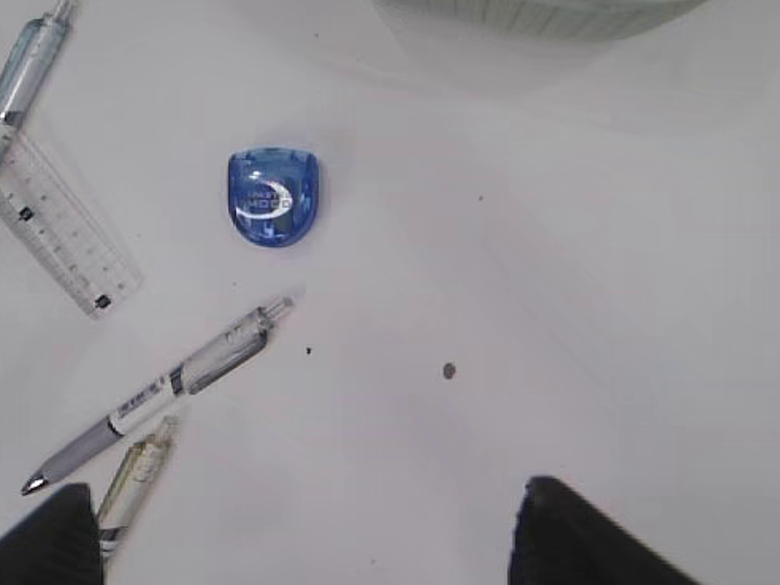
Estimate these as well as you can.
Give me the depth of the blue translucent pencil sharpener at pixel (271, 179).
1: 15.7cm
2: 63.0cm
3: 7.8cm
4: 31.4cm
4: 31.4cm
how far the grey pen at pixel (244, 338) from gripper fingers
1: 14.3cm
2: 21.4cm
2: 21.4cm
lateral offset of the blue translucent pencil sharpener at pixel (271, 179) from the gripper fingers?
left by 0.8cm
